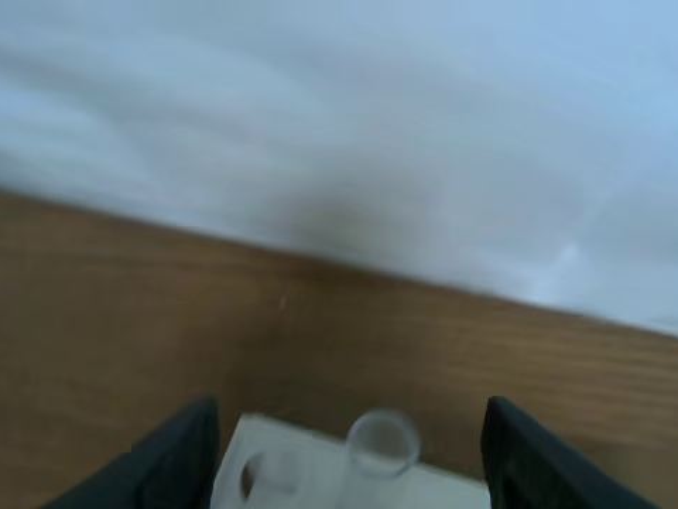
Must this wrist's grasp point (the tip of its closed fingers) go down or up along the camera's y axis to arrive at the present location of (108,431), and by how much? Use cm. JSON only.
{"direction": "down", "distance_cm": 5.2}

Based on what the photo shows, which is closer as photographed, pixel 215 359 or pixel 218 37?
pixel 218 37

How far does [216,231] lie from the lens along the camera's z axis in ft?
1.016

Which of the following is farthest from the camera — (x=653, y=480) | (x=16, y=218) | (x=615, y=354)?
(x=16, y=218)

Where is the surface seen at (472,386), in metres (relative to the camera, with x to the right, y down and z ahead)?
(0.076, 0.075, 0.257)

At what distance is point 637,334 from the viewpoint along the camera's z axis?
28.9 centimetres

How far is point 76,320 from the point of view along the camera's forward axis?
26.3 cm

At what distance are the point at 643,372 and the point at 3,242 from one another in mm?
407

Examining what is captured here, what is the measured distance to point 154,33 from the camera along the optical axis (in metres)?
0.211

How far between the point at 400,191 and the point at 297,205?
0.064 m

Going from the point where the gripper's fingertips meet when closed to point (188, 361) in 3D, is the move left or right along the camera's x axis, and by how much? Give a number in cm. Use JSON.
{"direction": "left", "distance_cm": 8.5}

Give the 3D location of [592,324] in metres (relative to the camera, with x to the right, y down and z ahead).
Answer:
(0.164, 0.045, 0.291)

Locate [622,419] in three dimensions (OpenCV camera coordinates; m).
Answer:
(0.160, 0.093, 0.253)

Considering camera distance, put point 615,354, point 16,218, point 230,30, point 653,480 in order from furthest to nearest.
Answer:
point 16,218 > point 615,354 > point 653,480 > point 230,30

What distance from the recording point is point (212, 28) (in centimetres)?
20.3

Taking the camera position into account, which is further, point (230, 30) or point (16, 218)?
point (16, 218)

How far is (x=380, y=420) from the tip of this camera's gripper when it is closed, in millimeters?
154

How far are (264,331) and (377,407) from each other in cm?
7.8

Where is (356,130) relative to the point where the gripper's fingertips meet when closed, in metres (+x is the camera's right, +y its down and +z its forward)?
(0.007, -0.098, 0.132)

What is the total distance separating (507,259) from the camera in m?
0.275

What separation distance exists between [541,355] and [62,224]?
0.319m

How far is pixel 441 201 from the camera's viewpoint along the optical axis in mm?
252

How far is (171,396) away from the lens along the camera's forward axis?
240 millimetres

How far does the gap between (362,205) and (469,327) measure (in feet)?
0.328

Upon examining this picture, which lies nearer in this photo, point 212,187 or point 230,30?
point 230,30

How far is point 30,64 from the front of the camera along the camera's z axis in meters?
0.239

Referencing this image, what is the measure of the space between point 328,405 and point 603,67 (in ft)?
0.661
